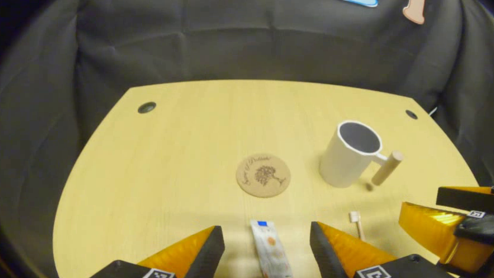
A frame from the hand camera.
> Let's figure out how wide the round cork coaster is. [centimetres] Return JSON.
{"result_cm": 10.0}
